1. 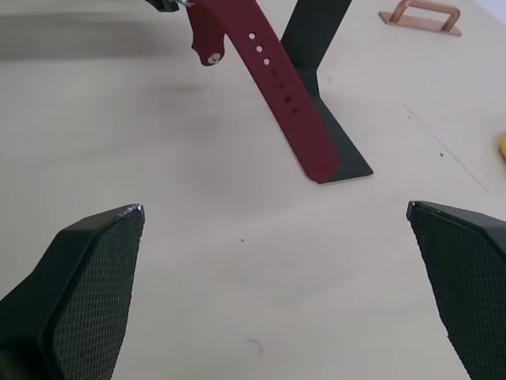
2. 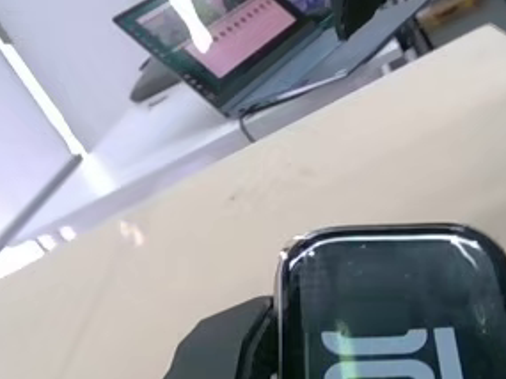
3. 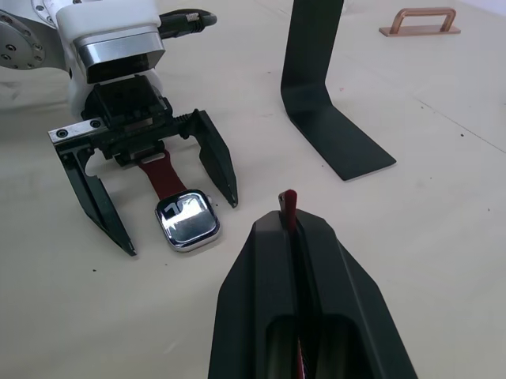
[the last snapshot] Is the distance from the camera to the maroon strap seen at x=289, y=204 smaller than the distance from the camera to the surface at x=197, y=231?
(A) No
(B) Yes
(B)
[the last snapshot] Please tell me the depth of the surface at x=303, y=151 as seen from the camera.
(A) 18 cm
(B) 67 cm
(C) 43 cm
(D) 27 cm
(D)
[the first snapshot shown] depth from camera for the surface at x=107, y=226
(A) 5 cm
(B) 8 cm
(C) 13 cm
(B)
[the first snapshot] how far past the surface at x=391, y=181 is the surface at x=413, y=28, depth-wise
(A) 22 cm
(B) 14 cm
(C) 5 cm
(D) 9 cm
(A)
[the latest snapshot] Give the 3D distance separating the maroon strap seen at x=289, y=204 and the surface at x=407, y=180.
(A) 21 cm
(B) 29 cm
(A)
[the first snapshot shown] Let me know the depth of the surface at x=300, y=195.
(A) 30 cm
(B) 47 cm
(A)
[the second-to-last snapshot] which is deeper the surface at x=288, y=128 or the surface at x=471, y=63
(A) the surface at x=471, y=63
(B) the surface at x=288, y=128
(B)
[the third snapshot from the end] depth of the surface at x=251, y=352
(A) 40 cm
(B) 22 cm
(B)
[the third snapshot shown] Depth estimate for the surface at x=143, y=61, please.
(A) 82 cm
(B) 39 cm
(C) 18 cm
(C)
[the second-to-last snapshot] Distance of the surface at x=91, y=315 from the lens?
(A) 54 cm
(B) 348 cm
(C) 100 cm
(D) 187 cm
(A)
